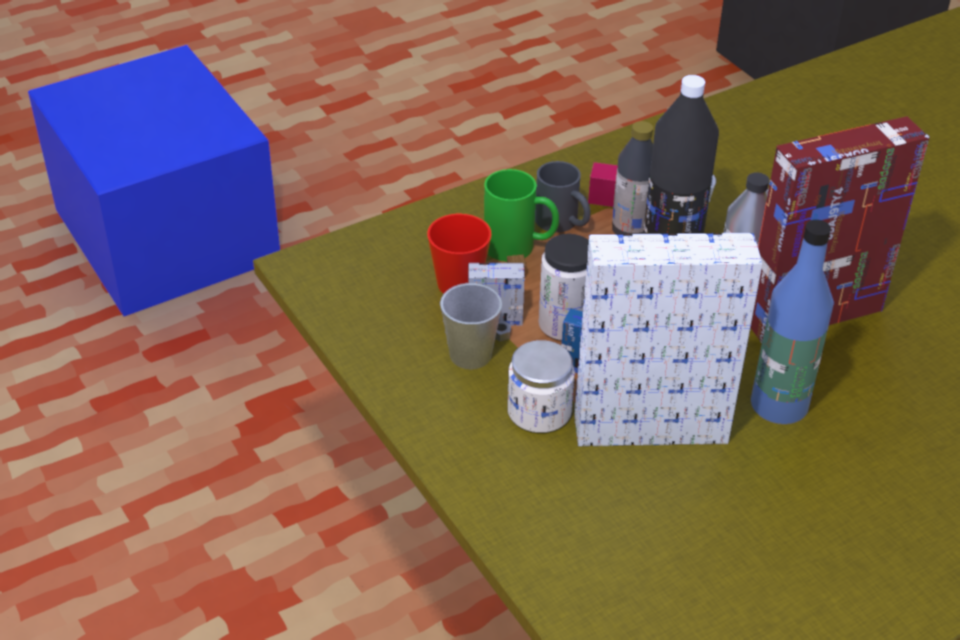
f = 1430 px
Input: Camera distance of the jar located at (x=540, y=386)? A rough figure will do.
Output: The jar located at (x=540, y=386) sits about 6 ft away.
Input: Can you tell how far the cup located at (x=457, y=247) is from the camera? A rough figure will do.
Output: I'd estimate 7 ft.
Input: The box located at (x=664, y=337) — depth? A rough figure will do.
Output: Depth: 6 ft.
Input: What is the depth value of the bottle located at (x=795, y=333)? A rough figure will do.
Output: Close to 6 ft.
Input: What distance is the point at (x=123, y=241) from the camera at? A rough figure will do.
Output: About 10 ft.
Input: For the log: distance between the cup located at (x=457, y=247) and the jar located at (x=540, y=386)? A rough figure will do.
Output: It's about 1 ft.
